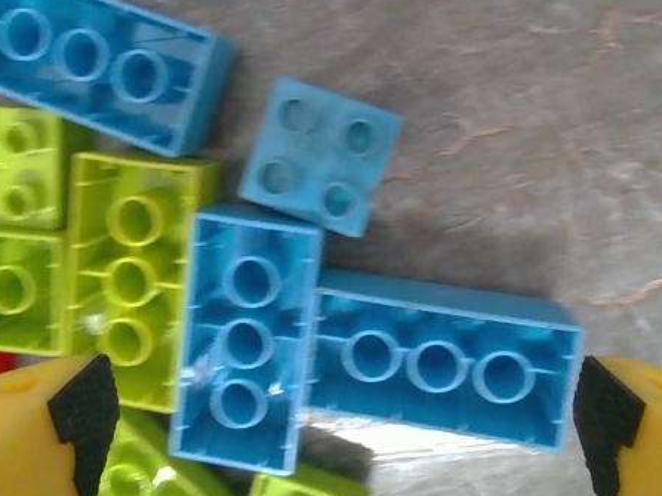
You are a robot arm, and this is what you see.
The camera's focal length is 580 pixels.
Question: Question for the scene: gripper goes 70 mm ahead in its facing direction — is the light blue lego located at [482, 363] still beyond it?
a) No
b) Yes
Answer: a

Question: To get the tool pointing straight at the lime green brick located at [5, 154], which way do I go and by how much?
a) right 88 mm, up 10 mm
b) left 88 mm, up 10 mm
Answer: b

Question: The gripper must shift which way to line up with the light blue lego located at [482, 363], left or right?
a) left
b) right
Answer: b

Question: How far ahead along the tool axis is the lime green brick located at [5, 154] from the TCP?
a) 34 mm
b) 9 mm
c) 67 mm
d) 17 mm
Answer: c

